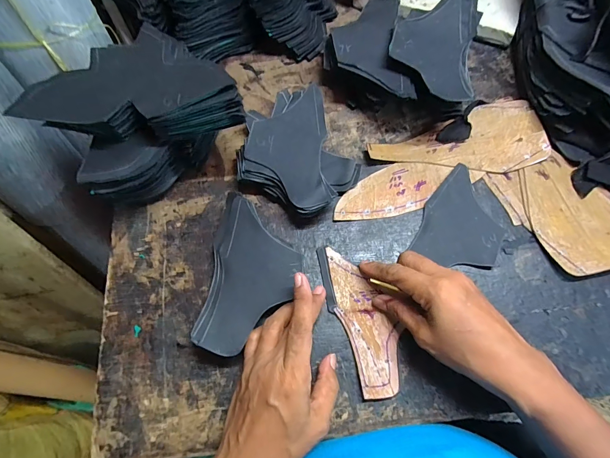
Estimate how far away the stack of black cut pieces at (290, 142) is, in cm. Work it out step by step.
Endpoints: (277, 94), (333, 200)
Physical span ≈ 13.4 cm
Span in pixels = sqrt((333 - 277)^2 + (200 - 94)^2) = 120 px
Focal length ≈ 320 px
Depth = focal length * physical span / span in pixels = 320 * 13.4 / 120 = 35.7 cm
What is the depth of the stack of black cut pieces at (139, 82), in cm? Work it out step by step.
Endpoints: (4, 110), (244, 110)
Physical span ≈ 22.8 cm
Span in pixels = 244 - 4 = 240 px
Depth = focal length * physical span / span in pixels = 320 * 22.8 / 240 = 30.4 cm
